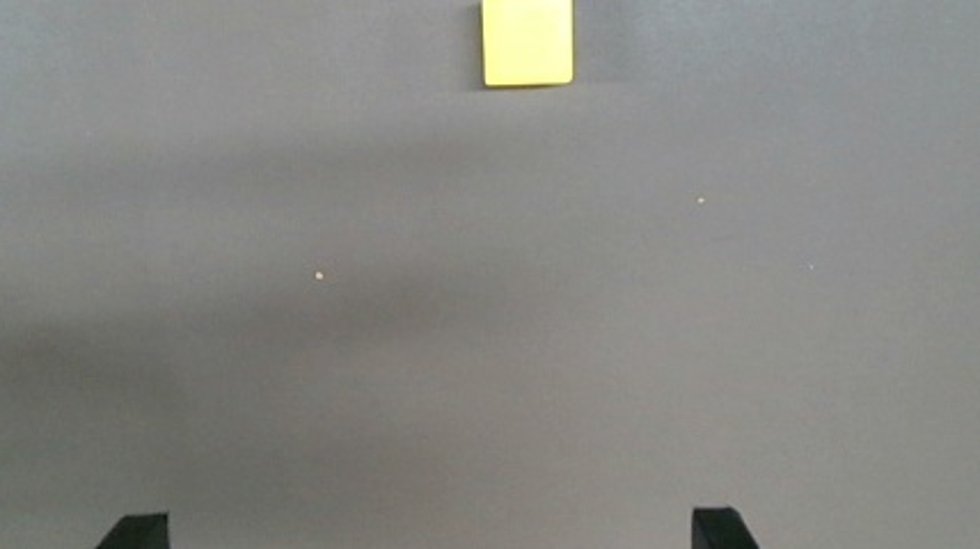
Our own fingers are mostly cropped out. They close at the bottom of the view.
would 500 millimetres of forward travel leave the gripper short of the yellow block near [527, 28]
Write 1 for yes and 0 for no.
Answer:
0
left/right + up/down from the tool axis to the yellow block near [527, 28]
(in mm) A rough figure will do.
Answer:
Right: 34 millimetres, up: 118 millimetres
